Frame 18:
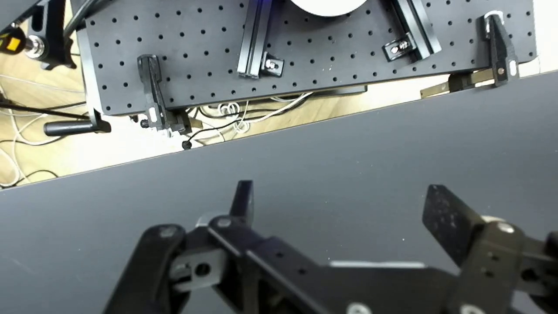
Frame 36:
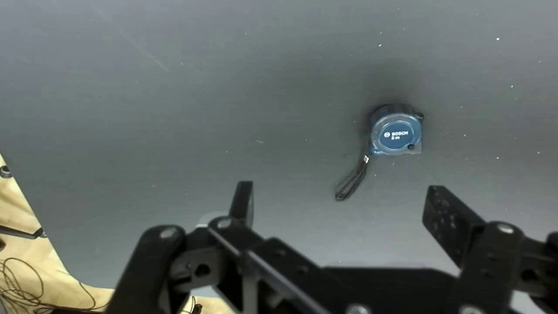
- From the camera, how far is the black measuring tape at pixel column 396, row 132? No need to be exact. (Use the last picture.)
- around 375 mm
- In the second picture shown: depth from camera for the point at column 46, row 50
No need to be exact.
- around 412 mm
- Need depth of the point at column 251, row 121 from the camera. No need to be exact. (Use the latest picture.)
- around 429 mm
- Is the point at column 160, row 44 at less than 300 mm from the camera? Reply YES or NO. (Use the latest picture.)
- NO
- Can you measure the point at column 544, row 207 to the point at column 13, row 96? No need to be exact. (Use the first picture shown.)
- around 1623 mm
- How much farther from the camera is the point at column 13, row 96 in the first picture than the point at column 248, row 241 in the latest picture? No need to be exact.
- 1107 mm
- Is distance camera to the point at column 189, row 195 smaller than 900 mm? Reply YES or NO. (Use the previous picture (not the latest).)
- YES
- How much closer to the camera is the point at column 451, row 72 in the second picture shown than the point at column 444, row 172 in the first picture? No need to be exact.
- 133 mm
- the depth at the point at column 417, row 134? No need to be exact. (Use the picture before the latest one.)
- around 492 mm
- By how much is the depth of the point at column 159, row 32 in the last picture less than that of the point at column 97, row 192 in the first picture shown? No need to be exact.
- 92 mm
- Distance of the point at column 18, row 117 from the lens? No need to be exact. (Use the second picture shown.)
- around 472 mm
